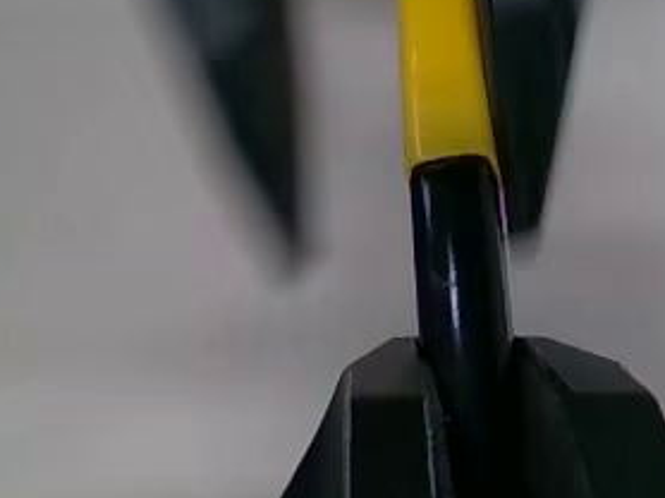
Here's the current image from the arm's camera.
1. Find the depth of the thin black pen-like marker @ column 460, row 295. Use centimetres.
approx. 9.4 centimetres
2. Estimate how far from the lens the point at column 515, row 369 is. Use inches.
approx. 3.6 inches
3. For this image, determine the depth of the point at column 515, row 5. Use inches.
approx. 4.1 inches
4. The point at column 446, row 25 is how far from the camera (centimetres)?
approx. 10.7 centimetres
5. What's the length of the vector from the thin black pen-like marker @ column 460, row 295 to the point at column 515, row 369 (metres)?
approx. 0.009 metres
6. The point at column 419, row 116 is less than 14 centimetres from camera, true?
yes
